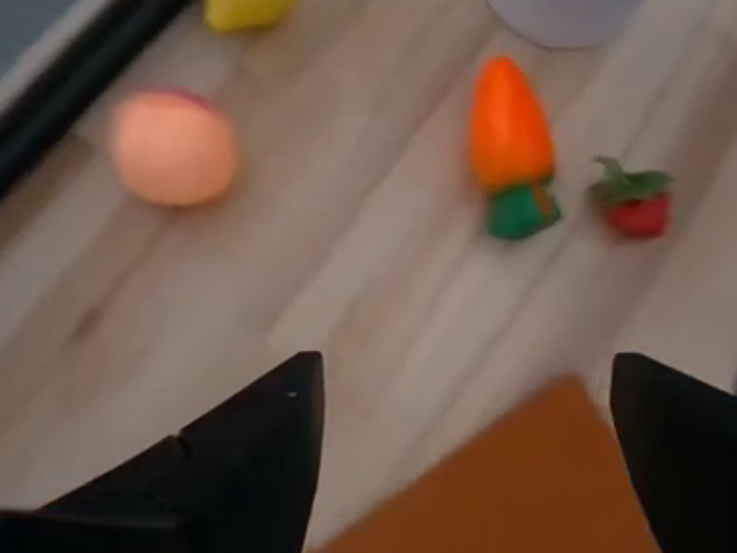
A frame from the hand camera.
depth reading for the surface at (278, 504) - 3.2 inches.
lens-to-surface at (470, 540) distance - 11.4 inches.
the surface at (438, 302) to the surface at (212, 232) straight line - 4.5 inches.
